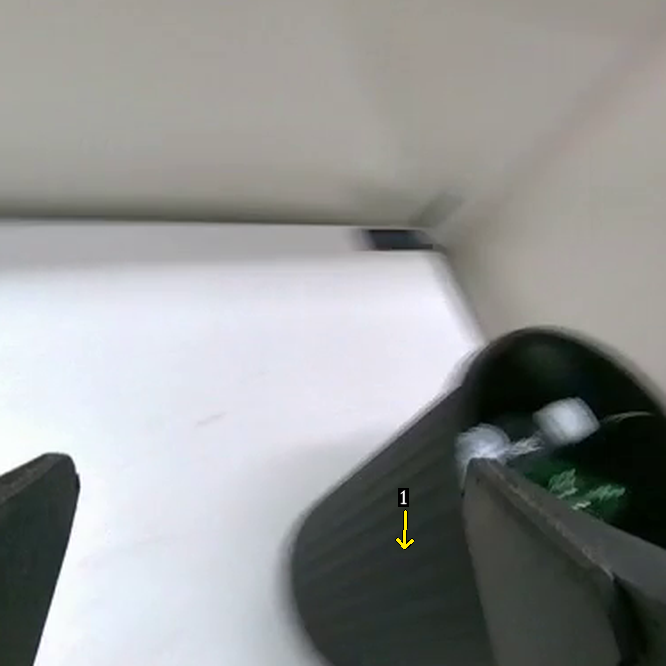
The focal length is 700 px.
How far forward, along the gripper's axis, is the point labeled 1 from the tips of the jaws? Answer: 13 centimeters
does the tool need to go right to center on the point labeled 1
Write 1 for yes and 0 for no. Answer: 1
